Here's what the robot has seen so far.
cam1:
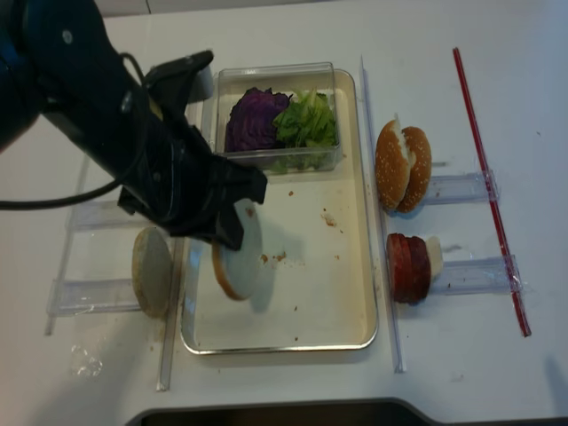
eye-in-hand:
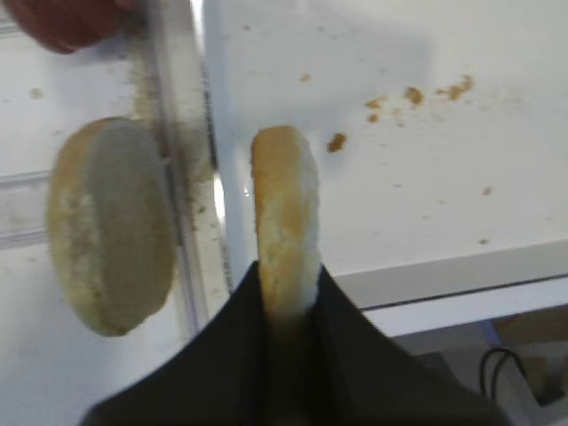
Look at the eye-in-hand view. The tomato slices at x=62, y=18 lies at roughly 6.1 inches from the camera.
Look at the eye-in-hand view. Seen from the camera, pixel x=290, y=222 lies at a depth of 3.7 inches.
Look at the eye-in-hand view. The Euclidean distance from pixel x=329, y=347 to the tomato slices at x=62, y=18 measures 5.8 inches.
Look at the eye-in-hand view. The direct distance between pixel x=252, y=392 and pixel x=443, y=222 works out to 8.4 inches.
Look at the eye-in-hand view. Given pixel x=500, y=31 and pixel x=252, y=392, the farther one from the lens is pixel x=500, y=31.
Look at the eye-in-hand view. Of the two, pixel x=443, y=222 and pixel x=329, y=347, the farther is pixel x=443, y=222.
